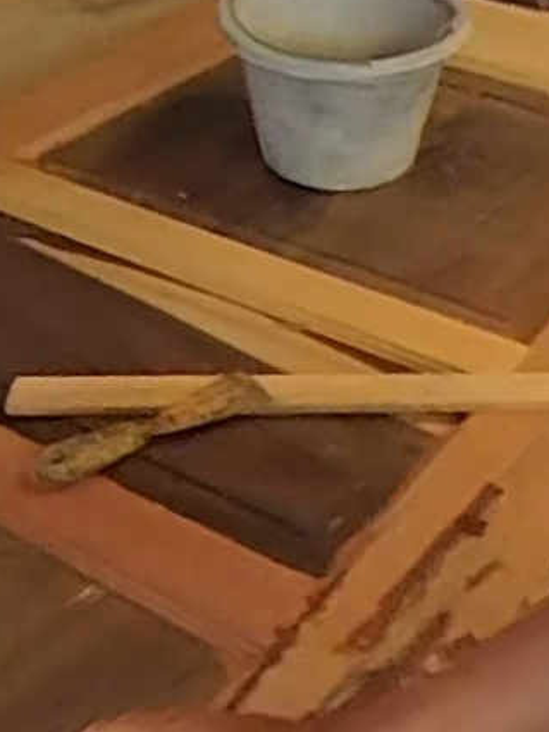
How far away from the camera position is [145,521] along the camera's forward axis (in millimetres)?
734

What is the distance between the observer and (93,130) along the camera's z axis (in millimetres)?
1240

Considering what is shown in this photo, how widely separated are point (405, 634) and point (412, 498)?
4.89 inches

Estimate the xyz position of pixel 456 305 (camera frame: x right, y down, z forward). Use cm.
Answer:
(16.2, -5.4, 93.2)

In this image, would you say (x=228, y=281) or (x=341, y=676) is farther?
(x=228, y=281)

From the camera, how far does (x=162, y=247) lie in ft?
3.394

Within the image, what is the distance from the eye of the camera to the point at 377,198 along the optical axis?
1.114 meters

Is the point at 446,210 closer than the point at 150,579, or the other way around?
the point at 150,579

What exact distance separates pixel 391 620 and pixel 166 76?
89.9 cm

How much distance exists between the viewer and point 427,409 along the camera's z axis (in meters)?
0.806

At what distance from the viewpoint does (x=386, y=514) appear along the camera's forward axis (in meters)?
0.731

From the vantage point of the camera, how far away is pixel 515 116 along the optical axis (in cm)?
124.7

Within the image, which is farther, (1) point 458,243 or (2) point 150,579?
(1) point 458,243

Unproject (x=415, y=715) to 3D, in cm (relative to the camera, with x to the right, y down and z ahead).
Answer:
(5.8, 14.3, 42.7)

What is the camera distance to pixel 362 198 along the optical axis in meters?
1.102

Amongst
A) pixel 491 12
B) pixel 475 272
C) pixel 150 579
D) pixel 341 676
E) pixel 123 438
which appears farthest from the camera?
pixel 491 12

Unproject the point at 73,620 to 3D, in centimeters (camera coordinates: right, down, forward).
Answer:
(-12.6, 16.0, 67.5)

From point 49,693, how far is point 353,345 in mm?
387

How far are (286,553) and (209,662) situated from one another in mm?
97

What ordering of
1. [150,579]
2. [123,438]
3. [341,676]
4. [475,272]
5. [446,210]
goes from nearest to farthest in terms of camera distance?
[341,676], [150,579], [123,438], [475,272], [446,210]

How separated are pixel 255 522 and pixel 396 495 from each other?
102 millimetres

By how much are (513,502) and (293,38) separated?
0.599 m

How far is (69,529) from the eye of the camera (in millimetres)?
732
